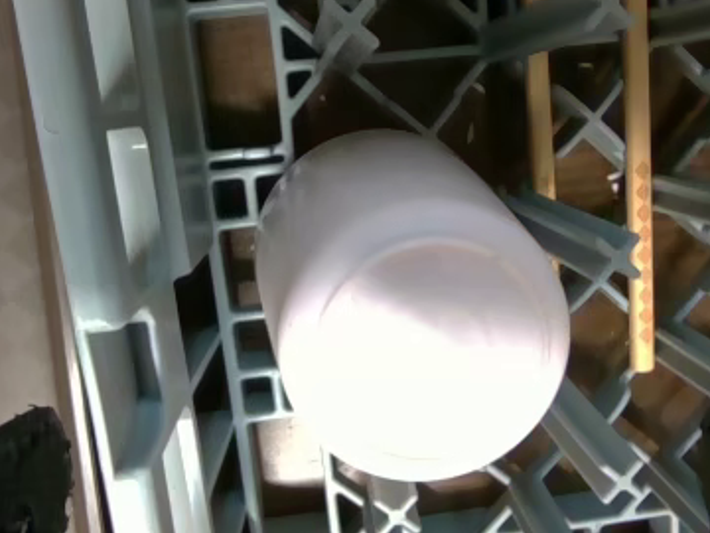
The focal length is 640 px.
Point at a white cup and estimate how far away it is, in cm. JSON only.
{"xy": [411, 291], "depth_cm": 11.7}
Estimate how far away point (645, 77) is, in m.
0.201
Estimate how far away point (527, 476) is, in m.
0.227
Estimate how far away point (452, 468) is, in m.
0.126
